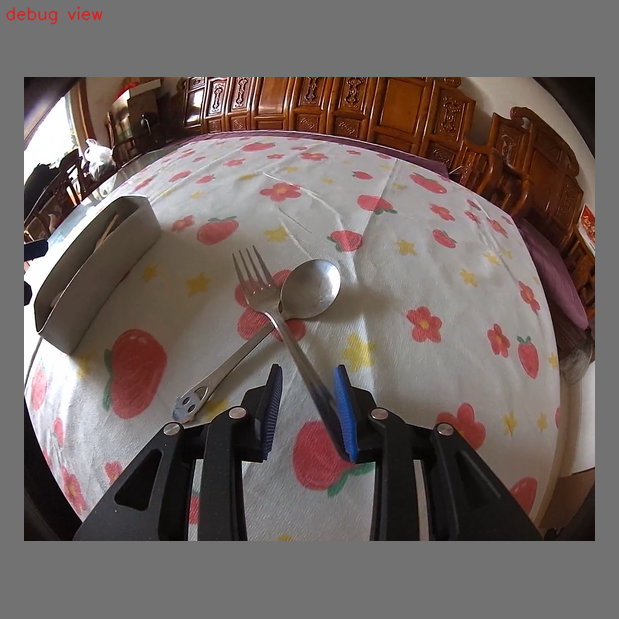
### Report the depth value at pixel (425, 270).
195 mm.

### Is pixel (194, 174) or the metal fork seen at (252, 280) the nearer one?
The metal fork seen at (252, 280).

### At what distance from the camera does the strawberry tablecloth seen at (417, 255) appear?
205 mm.

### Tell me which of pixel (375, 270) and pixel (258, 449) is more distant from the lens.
Pixel (375, 270).

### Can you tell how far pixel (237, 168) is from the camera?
314 mm.

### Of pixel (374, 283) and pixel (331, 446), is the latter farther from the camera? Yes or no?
No.

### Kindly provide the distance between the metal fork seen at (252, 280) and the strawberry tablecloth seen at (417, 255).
167 mm.

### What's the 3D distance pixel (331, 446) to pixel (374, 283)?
133 mm.

